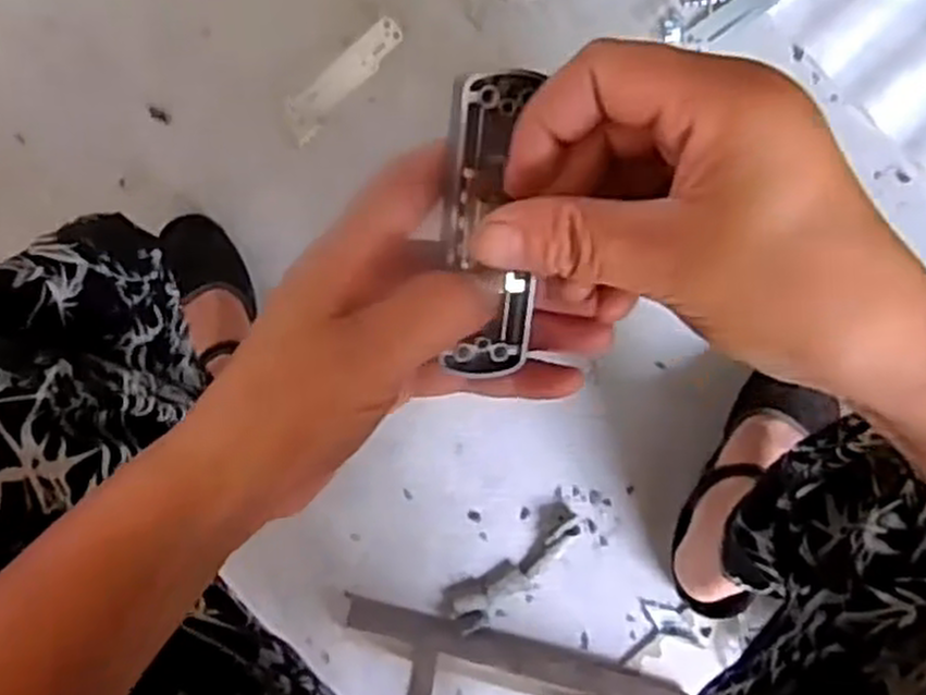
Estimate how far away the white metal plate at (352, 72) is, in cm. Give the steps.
Endpoints: (396, 21), (290, 129)
True size ≈ 13.9 cm
Size in the image = √((396 − 290)² + (129 − 21)²) = 151 px
Focal length ≈ 870 px
Depth = focal length × true size ÷ size in the image = 870 × 13.9 ÷ 151 = 80.1 cm
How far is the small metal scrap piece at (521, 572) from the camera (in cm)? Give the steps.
Endpoints: (453, 621), (579, 514)
True size ≈ 15.1 cm
Size in the image = √((579 − 453)² + (621 − 514)²) = 165 px
Depth = focal length × true size ÷ size in the image = 870 × 15.1 ÷ 165 = 79.6 cm
